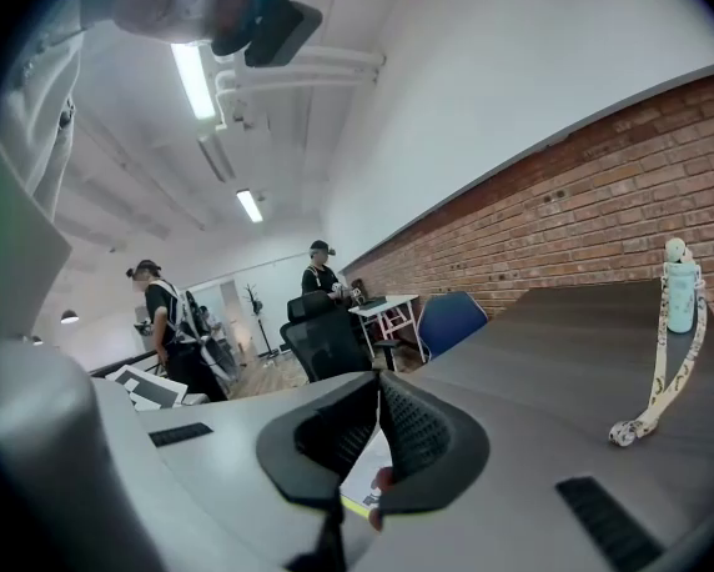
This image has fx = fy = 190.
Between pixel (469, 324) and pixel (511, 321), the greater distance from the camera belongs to pixel (469, 324).
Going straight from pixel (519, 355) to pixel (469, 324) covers 71.9cm.
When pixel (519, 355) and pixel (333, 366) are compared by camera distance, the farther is pixel (333, 366).
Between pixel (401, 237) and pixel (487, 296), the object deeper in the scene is pixel (401, 237).
